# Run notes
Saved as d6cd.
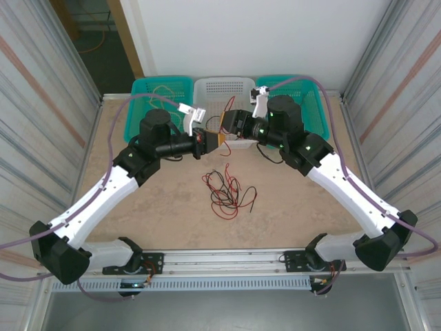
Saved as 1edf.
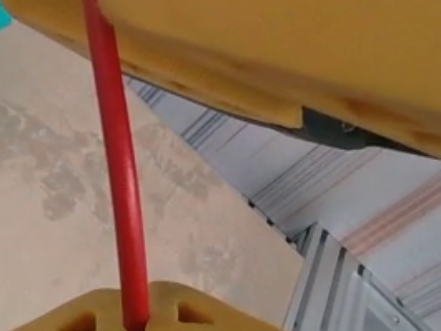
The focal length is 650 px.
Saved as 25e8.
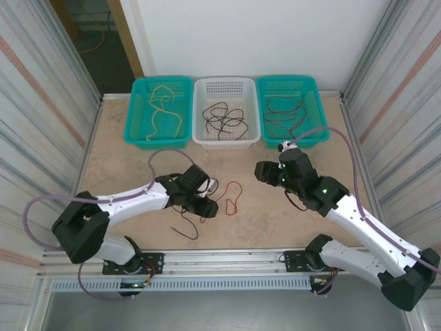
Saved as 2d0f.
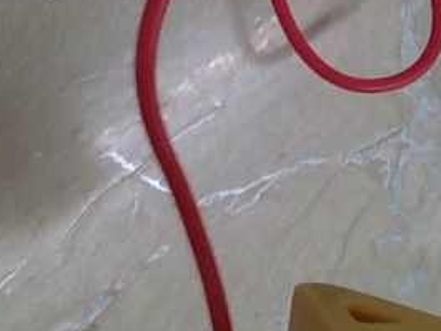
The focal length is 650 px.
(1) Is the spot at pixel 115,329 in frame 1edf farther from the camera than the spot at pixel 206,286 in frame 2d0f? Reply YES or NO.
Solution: NO.
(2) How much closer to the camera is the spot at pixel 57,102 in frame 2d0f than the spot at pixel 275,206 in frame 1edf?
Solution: 27.7 inches.
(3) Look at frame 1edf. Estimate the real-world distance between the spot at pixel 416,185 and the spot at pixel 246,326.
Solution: 27.9 inches.
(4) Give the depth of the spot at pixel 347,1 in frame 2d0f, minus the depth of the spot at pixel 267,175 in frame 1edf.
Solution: -25.9 inches.
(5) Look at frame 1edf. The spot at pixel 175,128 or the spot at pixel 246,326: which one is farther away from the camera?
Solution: The spot at pixel 175,128.
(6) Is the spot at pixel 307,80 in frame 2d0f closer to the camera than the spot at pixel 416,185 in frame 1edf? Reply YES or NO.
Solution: YES.
